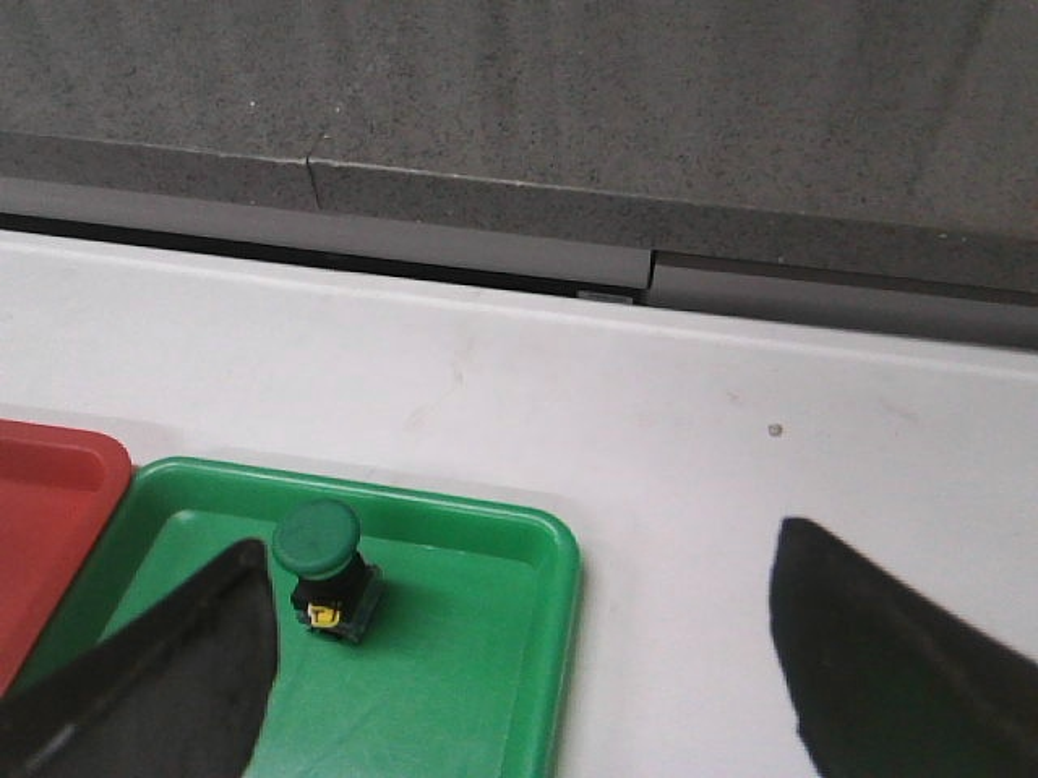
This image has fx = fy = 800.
Question: What would you say the width of the green cap is in cm?
Answer: 3.6 centimetres

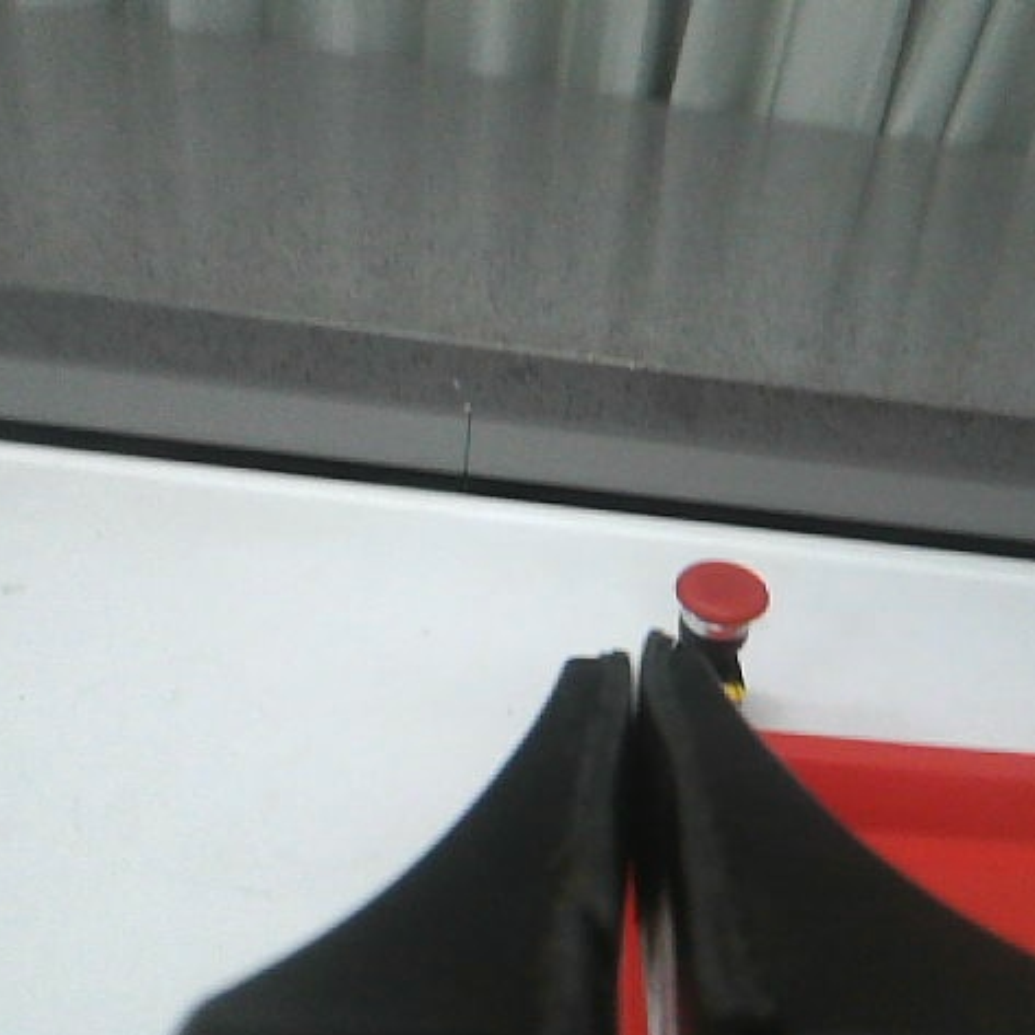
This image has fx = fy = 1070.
Question: What would you say the width of the red button is in cm?
Answer: 3.7 centimetres

